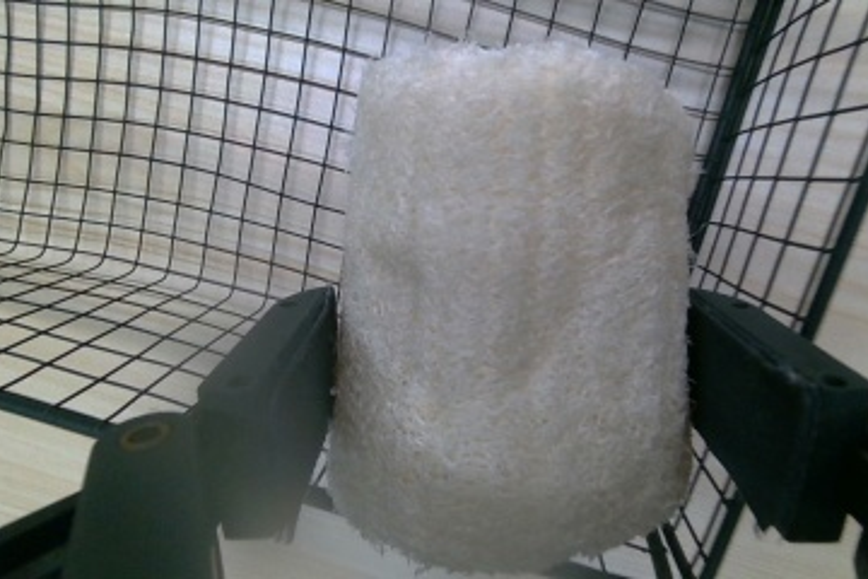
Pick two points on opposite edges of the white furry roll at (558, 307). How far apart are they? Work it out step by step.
Actual span ≈ 5.3 cm
Edge pixels: (342, 306), (684, 308)
Span in pixels = √((684 − 342)² + (308 − 306)²) = 342 px
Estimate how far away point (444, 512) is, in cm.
7.7
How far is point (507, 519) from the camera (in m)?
0.08
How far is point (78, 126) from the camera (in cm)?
19.2
